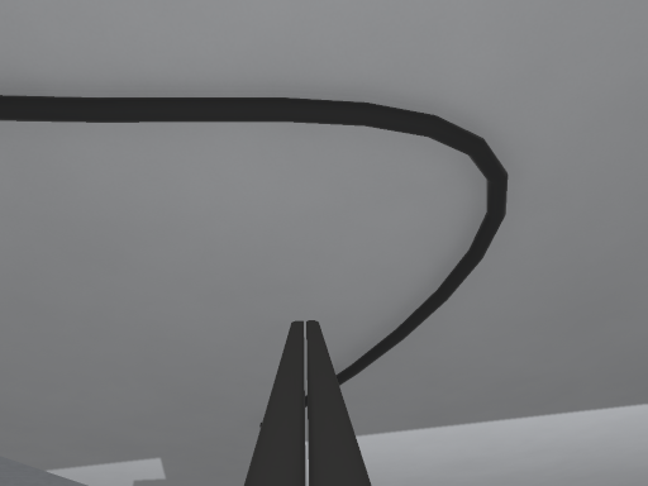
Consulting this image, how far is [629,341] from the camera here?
0.218 m

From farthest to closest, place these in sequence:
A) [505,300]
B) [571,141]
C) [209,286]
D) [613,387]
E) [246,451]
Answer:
[246,451] > [613,387] > [505,300] > [209,286] > [571,141]

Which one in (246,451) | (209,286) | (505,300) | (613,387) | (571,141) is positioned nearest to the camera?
(571,141)

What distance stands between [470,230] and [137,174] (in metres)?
0.112

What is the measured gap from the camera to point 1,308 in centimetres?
16.2

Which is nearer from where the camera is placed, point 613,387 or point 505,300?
point 505,300

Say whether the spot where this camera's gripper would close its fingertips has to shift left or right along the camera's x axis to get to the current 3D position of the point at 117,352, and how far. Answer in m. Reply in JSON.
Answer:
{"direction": "left", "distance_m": 0.096}

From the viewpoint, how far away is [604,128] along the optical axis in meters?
0.114

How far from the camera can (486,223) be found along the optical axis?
0.134 m

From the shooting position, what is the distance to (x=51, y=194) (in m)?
0.120

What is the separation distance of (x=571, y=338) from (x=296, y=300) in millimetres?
152

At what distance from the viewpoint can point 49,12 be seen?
0.084 meters

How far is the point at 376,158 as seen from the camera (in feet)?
0.384

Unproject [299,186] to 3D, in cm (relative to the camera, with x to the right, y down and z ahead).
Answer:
(-0.8, -1.8, 12.3)

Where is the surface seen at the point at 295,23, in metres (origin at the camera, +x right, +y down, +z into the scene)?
(-0.006, -0.049, 0.088)

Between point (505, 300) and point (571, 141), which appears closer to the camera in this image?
point (571, 141)

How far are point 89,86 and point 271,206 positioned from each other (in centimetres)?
5.8

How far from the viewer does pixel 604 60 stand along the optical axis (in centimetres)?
9.9

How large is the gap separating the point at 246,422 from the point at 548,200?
24.0cm

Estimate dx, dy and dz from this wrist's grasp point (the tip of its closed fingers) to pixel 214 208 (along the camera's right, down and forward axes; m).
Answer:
(-0.030, -0.038, 0.007)

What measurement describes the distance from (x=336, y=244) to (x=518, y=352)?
142 millimetres

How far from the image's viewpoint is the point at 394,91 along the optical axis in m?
0.102

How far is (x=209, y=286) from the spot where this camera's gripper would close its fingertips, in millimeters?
56

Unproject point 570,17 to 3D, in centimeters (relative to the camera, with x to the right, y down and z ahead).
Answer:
(5.6, -5.2, 9.1)

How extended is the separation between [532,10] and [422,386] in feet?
0.704

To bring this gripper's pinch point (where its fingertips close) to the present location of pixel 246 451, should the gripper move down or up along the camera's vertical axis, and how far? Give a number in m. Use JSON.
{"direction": "down", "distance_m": 0.148}
